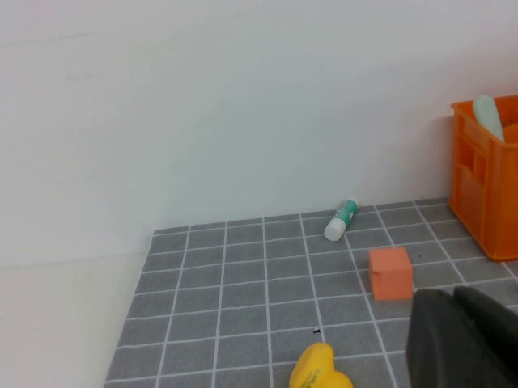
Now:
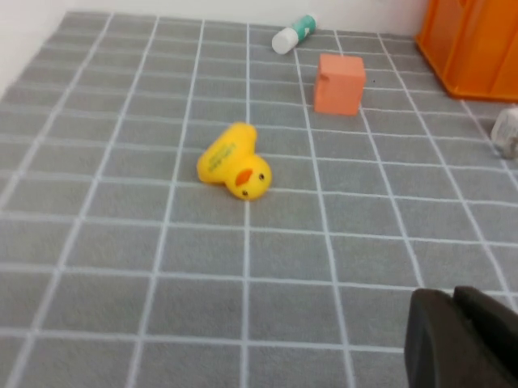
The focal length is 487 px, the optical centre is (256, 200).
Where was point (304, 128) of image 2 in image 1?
[369, 320]
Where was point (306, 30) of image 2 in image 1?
[350, 215]
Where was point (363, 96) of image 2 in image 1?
[414, 275]
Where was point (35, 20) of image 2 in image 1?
[128, 244]
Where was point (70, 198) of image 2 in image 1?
out of view
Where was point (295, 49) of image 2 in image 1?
[345, 233]
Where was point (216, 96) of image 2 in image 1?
[289, 299]
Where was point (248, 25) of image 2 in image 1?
[301, 215]
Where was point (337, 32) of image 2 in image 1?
[377, 207]
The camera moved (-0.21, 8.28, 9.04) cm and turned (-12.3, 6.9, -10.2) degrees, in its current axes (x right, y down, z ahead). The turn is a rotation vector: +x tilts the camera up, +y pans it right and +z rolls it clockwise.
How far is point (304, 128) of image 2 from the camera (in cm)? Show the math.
Match in image 1: (369, 320)
Lens distortion: small
Corrected for the turn = (369, 320) rotated by (12.3, -6.9, 10.2) degrees = (293, 224)
Parallax in y = 224 - 128 = 96 px
Pixels from centre = 224 - 200 = 24 px
Depth = (focal length × move down - pixels from centre × move ahead) / parallax = (487 × 8.28 - 24 × 9.04) / 96 = (4032.36 - 216.96) / 96 = 3815.4 / 96 = 39.7 cm
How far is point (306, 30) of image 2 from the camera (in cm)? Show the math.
Match in image 1: (350, 215)
Lens distortion: small
Corrected for the turn = (350, 215) rotated by (12.3, -6.9, 10.2) degrees = (296, 122)
Parallax in y = 122 - 30 = 92 px
Pixels from centre = 122 - 200 = -78 px
Depth = (focal length × move down - pixels from centre × move ahead) / parallax = (487 × 8.28 - (-78) × 9.04) / 92 = (4032.36 - (-705.12)) / 92 = 4737.48 / 92 = 51.5 cm
